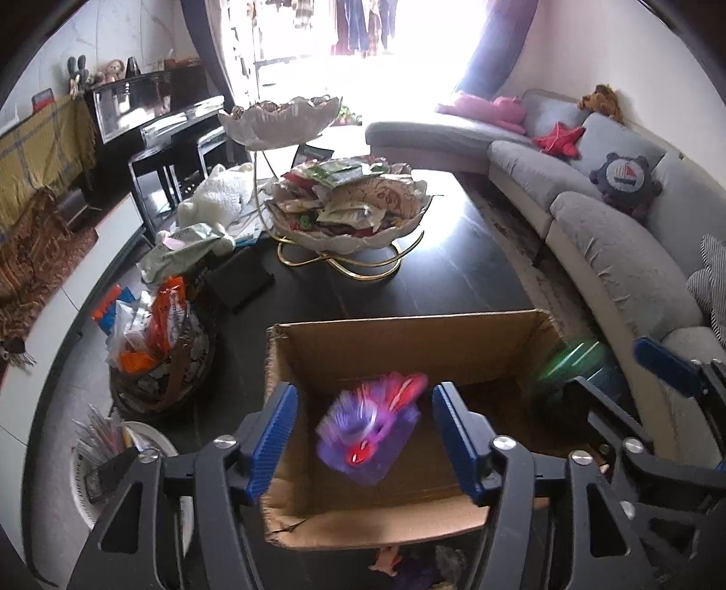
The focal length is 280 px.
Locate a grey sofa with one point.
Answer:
(613, 236)

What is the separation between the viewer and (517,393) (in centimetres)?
24.5

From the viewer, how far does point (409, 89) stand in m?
2.454

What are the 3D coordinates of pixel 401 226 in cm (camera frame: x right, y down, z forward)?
(5.6, -13.1, 39.2)

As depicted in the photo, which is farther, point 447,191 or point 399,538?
point 447,191

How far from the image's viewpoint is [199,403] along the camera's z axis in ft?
1.019

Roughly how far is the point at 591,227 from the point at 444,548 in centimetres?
99.5

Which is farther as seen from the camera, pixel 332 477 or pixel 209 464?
pixel 332 477

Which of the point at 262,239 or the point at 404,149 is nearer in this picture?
the point at 262,239

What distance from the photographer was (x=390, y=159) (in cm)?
153.9

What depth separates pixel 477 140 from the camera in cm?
133.1

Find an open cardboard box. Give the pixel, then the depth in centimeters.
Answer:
[399,331], 20.8 centimeters

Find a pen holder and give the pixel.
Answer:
(109, 449)

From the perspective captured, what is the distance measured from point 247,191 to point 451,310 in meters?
0.505

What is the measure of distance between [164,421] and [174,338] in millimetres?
120

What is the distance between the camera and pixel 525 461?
6.4 centimetres

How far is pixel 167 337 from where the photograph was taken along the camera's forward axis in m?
0.272

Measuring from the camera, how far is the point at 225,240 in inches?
17.22

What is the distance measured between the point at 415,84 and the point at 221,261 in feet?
10.876

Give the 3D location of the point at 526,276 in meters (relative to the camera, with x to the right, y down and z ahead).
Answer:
(0.712, -0.175, 1.075)
